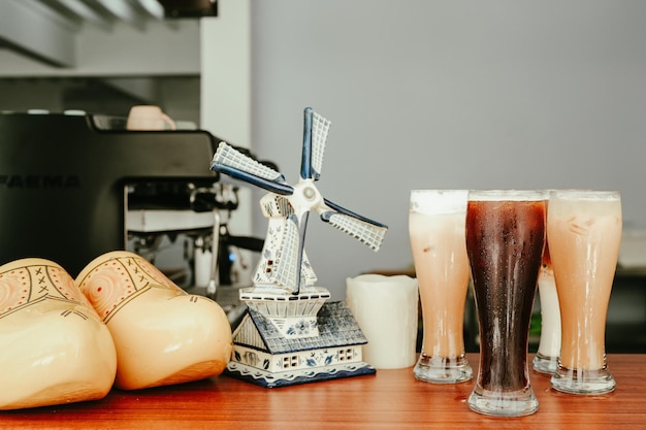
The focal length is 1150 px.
The span of the ceramic delft house from edge to edge is 14.3 centimetres.
From the image, the width of the windmill blade located at (249,170) is estimated at 2.4 centimetres.
At full length, the glass of beige drink located at (584,283) measures close to 19.0 centimetres.
The z-distance from the camera to the tall beer glass located at (504,293) is 102.1 centimetres.
The longest side of the ceramic delft house is approximately 27.1 centimetres.
Along the camera's viewing axis, the ceramic delft house is 114.2 centimetres out.
The distance from the camera to the windmill base located at (296,374) is 111.5 centimetres.
